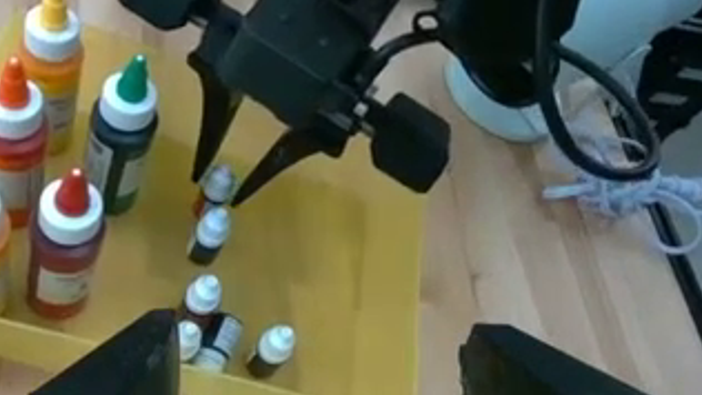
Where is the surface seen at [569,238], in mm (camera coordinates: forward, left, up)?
(556, -160, -31)

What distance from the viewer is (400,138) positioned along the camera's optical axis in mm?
364

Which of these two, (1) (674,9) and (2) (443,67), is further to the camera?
(2) (443,67)

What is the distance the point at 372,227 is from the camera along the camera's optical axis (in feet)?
1.590

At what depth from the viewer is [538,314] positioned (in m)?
0.506

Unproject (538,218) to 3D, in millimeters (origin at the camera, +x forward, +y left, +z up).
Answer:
(555, -137, -16)

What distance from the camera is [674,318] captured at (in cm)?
55.4

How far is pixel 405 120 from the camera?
1.195 ft

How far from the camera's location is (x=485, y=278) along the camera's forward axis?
504 millimetres

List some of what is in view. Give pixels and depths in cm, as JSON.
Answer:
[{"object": "yellow tray", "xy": [374, 307], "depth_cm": 44.5}]

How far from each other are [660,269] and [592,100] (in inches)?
6.42

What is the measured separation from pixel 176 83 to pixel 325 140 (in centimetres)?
12.8

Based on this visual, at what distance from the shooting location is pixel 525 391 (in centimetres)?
8.9

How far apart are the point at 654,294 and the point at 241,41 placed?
15.50 inches

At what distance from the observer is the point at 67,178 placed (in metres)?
0.290

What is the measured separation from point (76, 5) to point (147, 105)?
0.189 meters

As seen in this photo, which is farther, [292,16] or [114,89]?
[114,89]

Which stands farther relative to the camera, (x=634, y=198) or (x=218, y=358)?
(x=634, y=198)
